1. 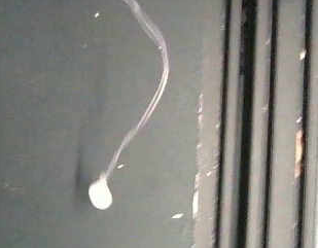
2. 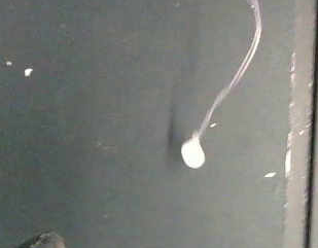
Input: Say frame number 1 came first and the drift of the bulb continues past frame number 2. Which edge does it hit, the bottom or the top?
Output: the top
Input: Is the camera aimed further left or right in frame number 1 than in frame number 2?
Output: right
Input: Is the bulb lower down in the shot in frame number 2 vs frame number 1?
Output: no
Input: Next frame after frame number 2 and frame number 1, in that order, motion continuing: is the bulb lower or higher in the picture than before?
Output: lower
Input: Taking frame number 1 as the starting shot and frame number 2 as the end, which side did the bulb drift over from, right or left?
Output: left
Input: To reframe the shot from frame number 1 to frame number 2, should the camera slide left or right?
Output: left
